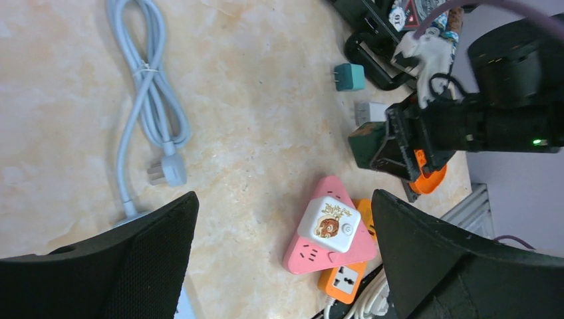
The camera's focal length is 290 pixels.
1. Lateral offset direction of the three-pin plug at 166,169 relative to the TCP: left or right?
left
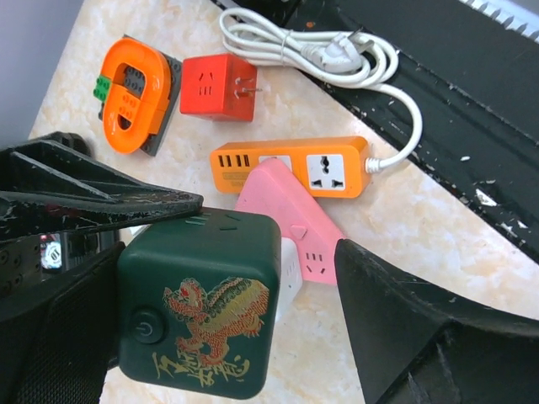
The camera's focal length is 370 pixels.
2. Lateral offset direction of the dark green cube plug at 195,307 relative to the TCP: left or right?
left
